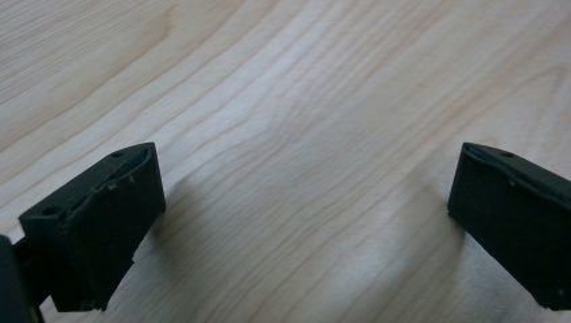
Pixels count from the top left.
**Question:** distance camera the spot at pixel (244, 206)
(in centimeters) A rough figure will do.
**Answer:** Somewhere near 9 cm.

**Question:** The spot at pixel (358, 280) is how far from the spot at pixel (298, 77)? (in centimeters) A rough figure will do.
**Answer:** ~8 cm

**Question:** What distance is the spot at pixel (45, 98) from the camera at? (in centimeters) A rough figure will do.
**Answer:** That's 11 cm.

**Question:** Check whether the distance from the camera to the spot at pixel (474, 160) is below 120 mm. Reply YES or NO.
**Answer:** YES

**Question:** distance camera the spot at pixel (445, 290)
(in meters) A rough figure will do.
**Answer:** Depth: 0.09 m.

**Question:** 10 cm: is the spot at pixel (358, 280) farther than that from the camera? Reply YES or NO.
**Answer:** NO

